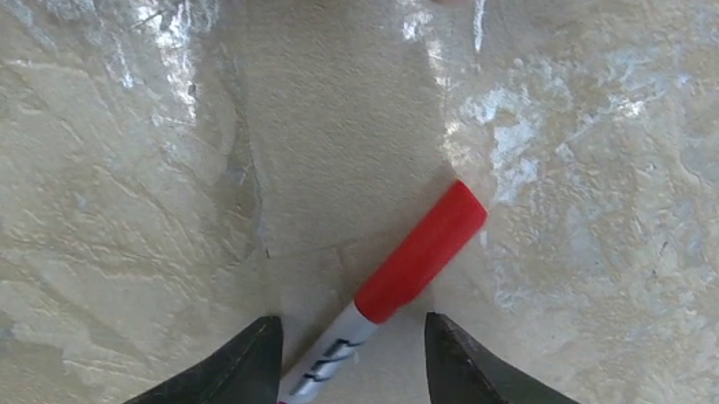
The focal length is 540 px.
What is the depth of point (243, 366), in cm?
10.2
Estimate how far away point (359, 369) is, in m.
0.161
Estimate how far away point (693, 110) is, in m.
0.130
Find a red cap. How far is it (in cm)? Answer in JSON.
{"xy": [458, 215], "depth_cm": 13.3}
